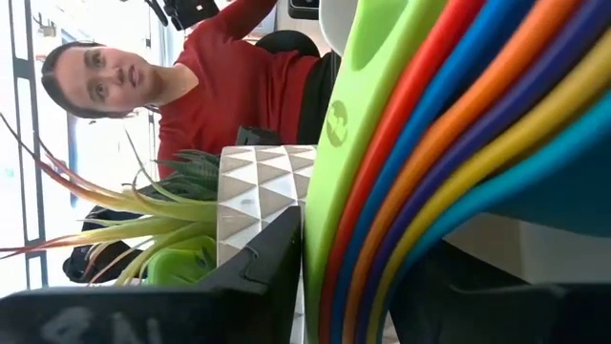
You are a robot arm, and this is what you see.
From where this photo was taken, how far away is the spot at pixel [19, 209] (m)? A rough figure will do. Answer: 2.58 m
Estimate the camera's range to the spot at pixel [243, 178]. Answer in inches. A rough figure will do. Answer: 6 in
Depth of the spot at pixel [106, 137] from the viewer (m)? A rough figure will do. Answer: 3.08 m
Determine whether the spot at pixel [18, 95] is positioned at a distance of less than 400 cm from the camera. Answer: Yes
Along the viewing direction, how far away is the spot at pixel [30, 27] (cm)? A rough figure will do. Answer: 268 cm
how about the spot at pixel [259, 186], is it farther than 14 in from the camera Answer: No
